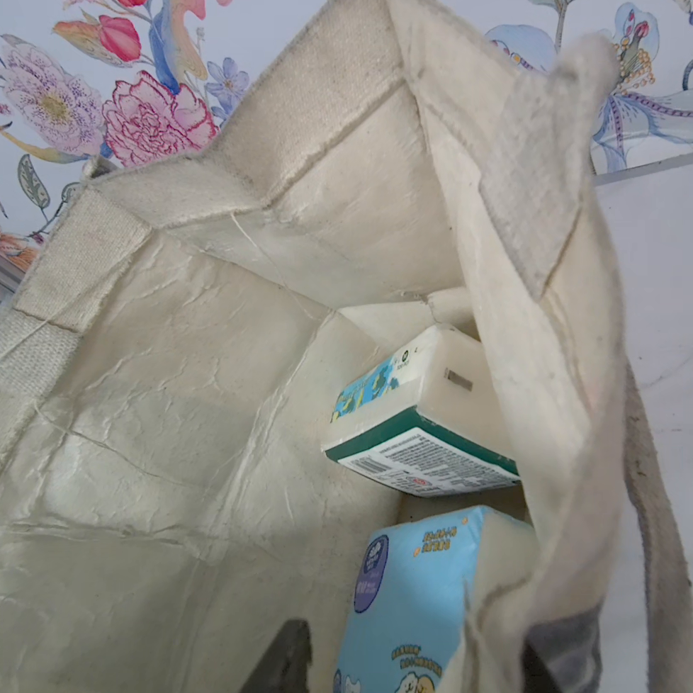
Query: To centre the cream canvas bag at (x=134, y=514) in the frame, would a left or right pan of the camera help?
Result: left
Query: Rotating the image by a half turn, which half holds the cream canvas bag at (x=134, y=514), right or left?
Result: right
